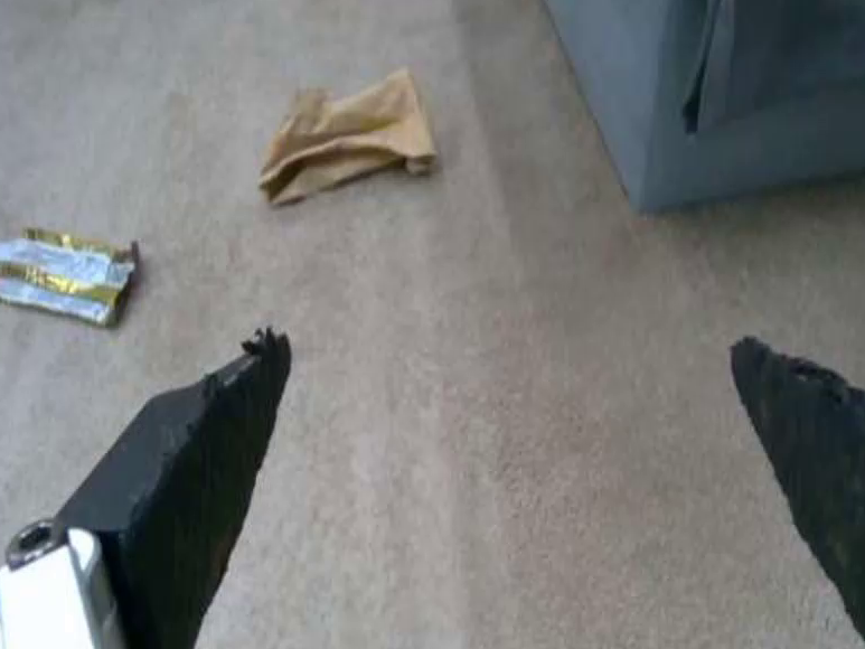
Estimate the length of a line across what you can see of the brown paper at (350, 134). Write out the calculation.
Real size ≈ 16.2 cm
Opposite edges: (268, 152), (426, 118)
Size in pixels = √((426 - 268)² + (152 - 118)²) = 162 px
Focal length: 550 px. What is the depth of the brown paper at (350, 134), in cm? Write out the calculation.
Depth = focal length · real size / size in pixels = 550 · 16.2 / 162 = 55.0 cm
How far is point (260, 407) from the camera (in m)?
0.097
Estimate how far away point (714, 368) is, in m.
0.424
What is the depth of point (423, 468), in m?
0.403
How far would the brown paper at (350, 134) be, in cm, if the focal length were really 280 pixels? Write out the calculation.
Depth = focal length · real size / size in pixels = 280 · 16.2 / 162 = 28.0 cm
